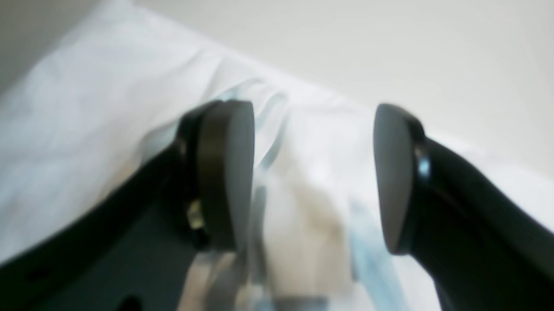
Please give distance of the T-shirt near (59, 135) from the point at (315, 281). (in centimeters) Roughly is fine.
22

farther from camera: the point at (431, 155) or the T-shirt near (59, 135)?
T-shirt near (59, 135)

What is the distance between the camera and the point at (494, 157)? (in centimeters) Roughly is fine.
20

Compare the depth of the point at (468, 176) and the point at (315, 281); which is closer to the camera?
point at (468, 176)

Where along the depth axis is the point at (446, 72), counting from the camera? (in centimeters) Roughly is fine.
22

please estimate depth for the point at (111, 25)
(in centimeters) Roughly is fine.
30

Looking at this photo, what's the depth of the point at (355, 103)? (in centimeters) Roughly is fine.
23

